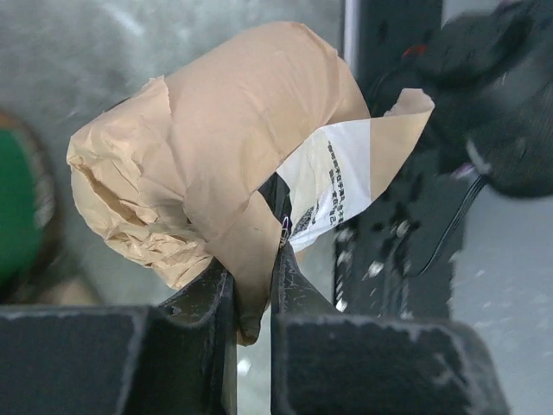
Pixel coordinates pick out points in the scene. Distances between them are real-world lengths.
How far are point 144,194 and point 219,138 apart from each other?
3.1 centimetres

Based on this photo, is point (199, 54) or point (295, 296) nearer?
point (295, 296)

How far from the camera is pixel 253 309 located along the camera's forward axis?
0.389ft

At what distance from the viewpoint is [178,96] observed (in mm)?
127

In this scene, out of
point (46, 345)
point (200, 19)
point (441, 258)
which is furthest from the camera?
point (441, 258)

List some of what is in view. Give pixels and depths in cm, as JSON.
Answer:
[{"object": "brown labelled paper towel roll", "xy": [217, 165], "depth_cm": 11.3}]

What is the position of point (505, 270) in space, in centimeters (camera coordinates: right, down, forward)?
(21.7, 5.7, 31.7)

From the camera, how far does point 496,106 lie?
137 millimetres

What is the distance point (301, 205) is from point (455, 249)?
0.22 metres

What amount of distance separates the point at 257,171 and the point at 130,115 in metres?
0.05

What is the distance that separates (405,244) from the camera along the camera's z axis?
0.915 ft

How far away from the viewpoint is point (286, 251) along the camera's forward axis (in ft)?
0.41

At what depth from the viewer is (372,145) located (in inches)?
5.89

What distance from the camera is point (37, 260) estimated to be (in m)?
0.21

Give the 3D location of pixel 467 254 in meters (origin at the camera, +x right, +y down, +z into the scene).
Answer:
(0.173, 0.040, 0.302)

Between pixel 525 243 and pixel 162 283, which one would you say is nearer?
pixel 162 283

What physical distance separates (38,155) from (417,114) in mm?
214

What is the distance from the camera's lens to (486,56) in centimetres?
13.7
